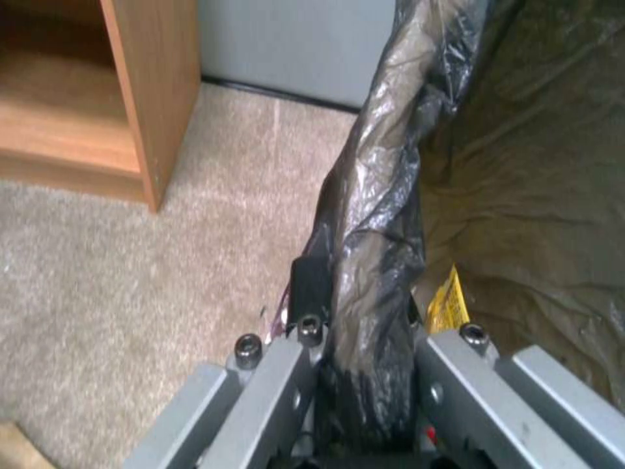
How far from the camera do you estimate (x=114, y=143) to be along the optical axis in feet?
1.70

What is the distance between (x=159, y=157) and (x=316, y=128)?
1.135ft

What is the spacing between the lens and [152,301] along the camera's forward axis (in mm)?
482

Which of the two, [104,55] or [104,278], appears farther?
[104,55]

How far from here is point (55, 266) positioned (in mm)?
478

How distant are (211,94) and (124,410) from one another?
0.52 meters

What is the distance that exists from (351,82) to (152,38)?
1.397 feet

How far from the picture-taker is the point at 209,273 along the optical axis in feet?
1.70

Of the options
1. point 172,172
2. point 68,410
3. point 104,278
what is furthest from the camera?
point 172,172

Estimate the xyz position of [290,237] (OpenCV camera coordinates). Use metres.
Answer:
(-0.039, 0.000, 0.575)

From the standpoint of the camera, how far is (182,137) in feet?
2.07

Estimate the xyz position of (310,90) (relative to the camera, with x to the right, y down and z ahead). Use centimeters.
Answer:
(-0.4, -25.7, 75.6)

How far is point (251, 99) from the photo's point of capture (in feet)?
2.44

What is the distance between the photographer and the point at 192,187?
59.4 cm

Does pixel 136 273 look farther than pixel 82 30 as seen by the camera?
No

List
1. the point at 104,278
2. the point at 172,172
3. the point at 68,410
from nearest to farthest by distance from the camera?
the point at 68,410 → the point at 104,278 → the point at 172,172

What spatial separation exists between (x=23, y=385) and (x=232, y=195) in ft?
1.16

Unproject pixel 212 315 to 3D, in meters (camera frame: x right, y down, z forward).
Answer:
(-0.150, 0.088, 0.482)

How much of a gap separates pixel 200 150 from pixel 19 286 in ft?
1.06

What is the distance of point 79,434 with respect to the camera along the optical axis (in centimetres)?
38.7

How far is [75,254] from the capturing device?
19.41 inches

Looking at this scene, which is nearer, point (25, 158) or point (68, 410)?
point (68, 410)

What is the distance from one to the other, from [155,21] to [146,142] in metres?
0.13
